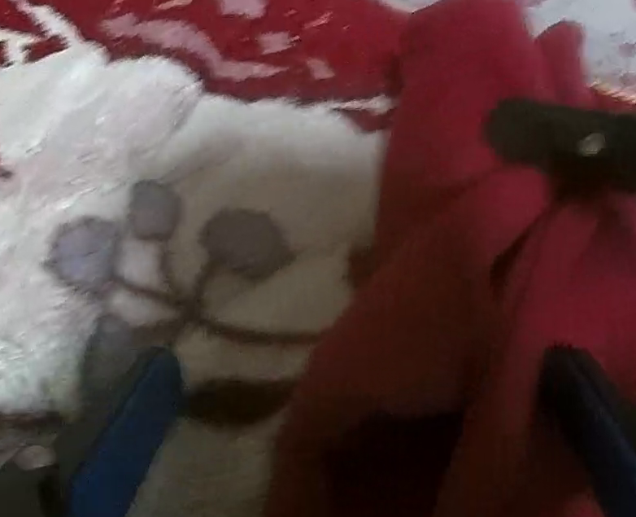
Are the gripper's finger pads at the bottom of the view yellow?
No, they're blue
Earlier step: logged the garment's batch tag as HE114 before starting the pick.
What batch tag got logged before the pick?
HE114
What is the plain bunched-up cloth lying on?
The fuzzy patterned fabric
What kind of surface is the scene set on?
Soft, fuzzy patterned fabric, like a blanket
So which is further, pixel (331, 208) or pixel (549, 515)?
pixel (331, 208)
